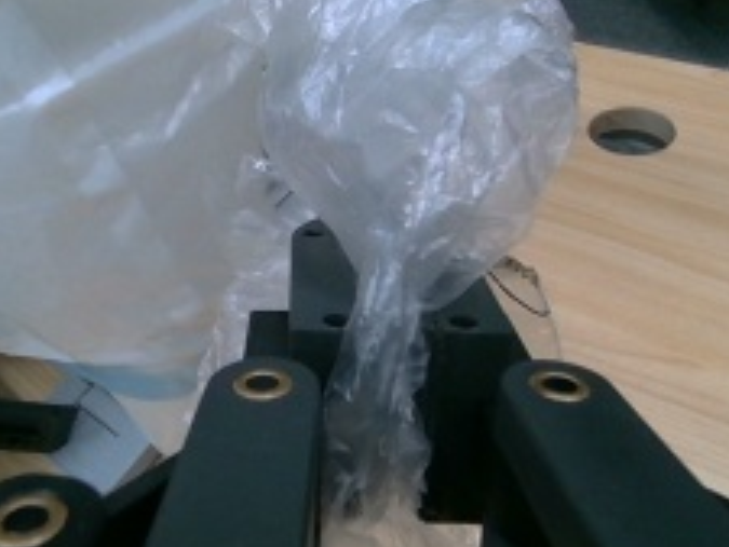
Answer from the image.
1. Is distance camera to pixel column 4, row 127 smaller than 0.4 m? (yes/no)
yes
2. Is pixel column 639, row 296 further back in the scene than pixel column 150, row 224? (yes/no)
yes
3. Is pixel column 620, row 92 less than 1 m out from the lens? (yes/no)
yes
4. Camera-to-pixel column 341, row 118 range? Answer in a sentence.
In this image, the depth of pixel column 341, row 118 is roughly 0.103 m.
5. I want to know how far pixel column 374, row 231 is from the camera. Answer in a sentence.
Looking through the camera, pixel column 374, row 231 is about 0.094 m away.
